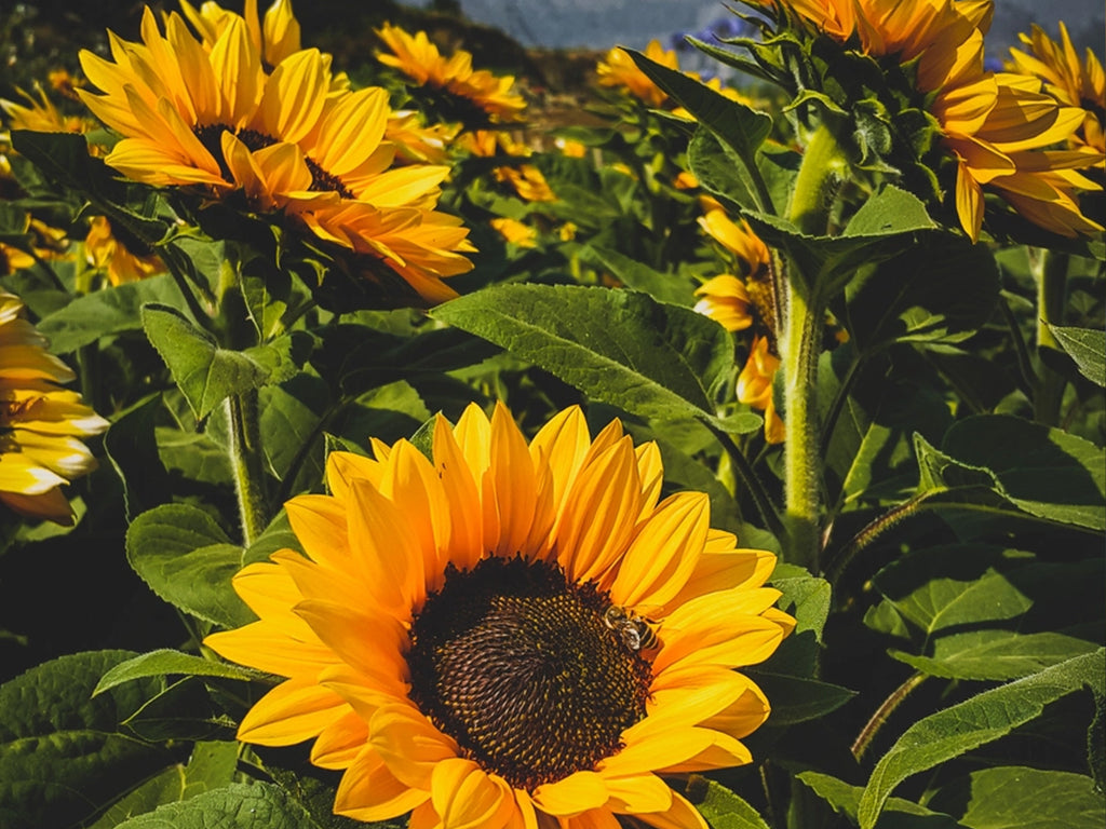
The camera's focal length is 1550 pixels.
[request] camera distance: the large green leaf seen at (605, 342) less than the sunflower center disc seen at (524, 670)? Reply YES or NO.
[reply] NO
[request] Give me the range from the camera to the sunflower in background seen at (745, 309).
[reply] around 845 mm
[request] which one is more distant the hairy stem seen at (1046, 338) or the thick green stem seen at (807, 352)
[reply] the hairy stem
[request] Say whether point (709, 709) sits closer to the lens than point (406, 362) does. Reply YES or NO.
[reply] YES
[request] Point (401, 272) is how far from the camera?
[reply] around 637 mm
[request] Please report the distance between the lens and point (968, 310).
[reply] around 726 mm
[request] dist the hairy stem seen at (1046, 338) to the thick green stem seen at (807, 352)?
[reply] around 251 mm
